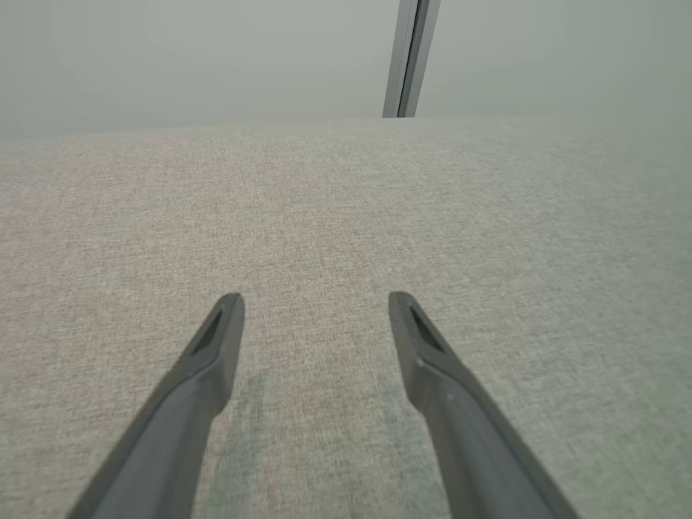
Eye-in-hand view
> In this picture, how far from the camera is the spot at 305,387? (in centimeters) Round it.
13 cm
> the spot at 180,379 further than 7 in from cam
no
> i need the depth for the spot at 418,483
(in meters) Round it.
0.11 m
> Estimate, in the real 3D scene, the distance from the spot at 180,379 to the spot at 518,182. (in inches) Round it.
9 in
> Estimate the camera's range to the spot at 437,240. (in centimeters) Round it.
19 cm
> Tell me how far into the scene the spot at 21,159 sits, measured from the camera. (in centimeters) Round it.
24 cm
